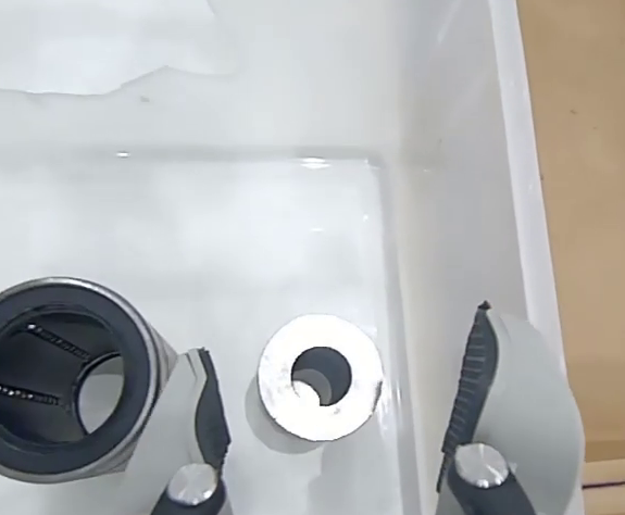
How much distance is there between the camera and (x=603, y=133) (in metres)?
0.250

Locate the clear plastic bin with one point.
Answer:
(508, 73)

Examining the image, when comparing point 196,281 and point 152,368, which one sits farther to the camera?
point 196,281

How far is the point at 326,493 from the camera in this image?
0.188 m

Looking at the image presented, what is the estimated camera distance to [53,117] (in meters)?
0.206

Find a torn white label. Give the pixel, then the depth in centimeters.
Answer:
(82, 32), 16.9 centimeters

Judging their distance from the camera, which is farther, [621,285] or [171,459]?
[621,285]

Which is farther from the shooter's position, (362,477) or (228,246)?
(228,246)

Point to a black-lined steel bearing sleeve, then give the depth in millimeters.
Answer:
[50,390], 165 millimeters

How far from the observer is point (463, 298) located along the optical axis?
0.159 m

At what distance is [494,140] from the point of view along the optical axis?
0.139 m

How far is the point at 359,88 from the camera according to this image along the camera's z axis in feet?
0.659

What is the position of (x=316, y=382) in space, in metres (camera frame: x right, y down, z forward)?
(0.000, 0.039, 0.159)

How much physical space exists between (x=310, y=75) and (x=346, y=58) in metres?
0.014

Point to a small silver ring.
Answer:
[317,390]

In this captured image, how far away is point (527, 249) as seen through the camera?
12.1cm

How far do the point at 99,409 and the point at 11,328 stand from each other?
0.068 metres

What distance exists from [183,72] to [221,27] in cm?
2.4

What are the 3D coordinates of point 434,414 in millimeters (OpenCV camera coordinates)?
(44, 59, 188)

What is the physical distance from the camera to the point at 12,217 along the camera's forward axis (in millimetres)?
215
